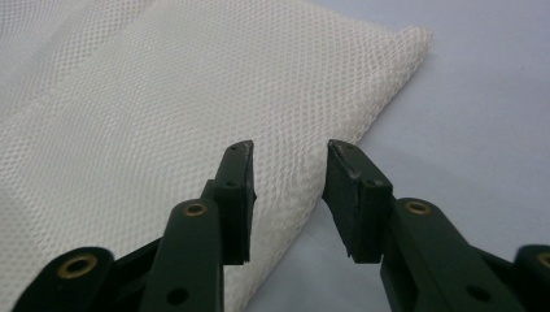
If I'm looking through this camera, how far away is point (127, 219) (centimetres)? About 14.2 cm.
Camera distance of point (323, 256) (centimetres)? The depth is 12.2 cm.
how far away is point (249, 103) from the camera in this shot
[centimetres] I'd estimate 16.3 cm.
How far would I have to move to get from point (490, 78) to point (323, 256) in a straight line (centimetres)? approx 12.2 cm
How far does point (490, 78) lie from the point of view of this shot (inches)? Close to 5.6 in.
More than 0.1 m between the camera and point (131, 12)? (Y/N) Y
